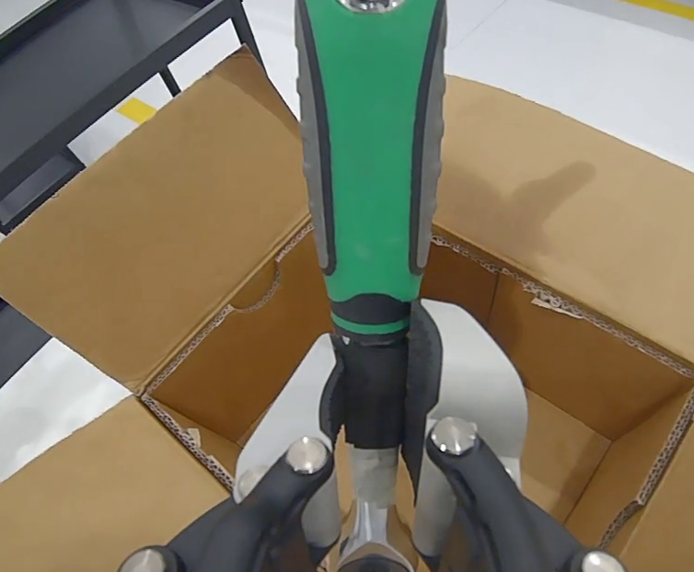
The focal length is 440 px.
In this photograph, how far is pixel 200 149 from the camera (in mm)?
322

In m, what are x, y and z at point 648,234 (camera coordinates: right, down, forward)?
(0.203, -0.036, 0.282)

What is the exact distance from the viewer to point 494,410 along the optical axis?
0.088 meters

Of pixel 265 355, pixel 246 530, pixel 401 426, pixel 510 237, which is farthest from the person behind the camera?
pixel 265 355

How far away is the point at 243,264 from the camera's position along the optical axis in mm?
348

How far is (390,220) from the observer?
0.095m

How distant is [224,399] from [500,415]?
0.345m

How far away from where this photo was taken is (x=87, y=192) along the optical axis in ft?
0.972

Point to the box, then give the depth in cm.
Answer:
[645, 275], 27.5 cm

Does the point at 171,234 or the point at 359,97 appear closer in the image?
the point at 359,97

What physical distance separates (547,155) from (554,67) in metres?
1.635

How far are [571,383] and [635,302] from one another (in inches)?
4.31

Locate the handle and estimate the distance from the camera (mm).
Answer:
[371, 108], 85 mm

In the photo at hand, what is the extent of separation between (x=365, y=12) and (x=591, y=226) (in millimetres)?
275

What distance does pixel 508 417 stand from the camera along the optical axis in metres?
0.088

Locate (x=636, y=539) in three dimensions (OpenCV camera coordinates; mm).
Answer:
(154, 137, 215)

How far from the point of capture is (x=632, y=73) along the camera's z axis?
5.094 feet

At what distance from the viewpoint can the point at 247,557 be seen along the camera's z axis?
6.7cm

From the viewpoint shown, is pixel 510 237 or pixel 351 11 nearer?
pixel 351 11
